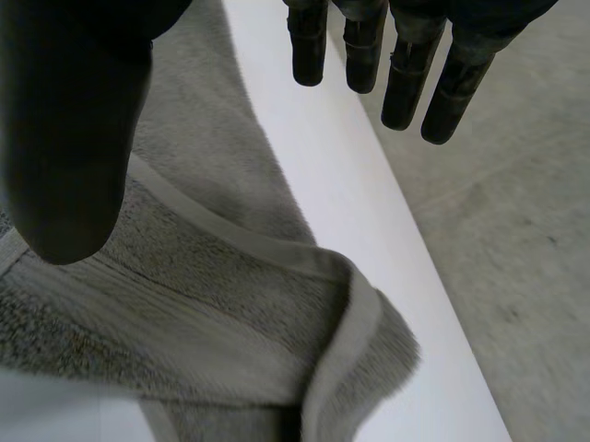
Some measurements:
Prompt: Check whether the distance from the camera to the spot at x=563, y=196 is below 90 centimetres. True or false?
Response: True

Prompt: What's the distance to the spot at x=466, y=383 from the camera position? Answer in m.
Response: 0.471 metres

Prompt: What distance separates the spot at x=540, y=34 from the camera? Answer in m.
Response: 0.560 metres

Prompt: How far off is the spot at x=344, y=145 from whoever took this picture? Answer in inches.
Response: 21.1 inches

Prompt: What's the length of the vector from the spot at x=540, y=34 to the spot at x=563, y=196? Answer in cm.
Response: 26.1 centimetres

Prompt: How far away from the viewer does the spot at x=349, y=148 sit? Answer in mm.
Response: 549 millimetres

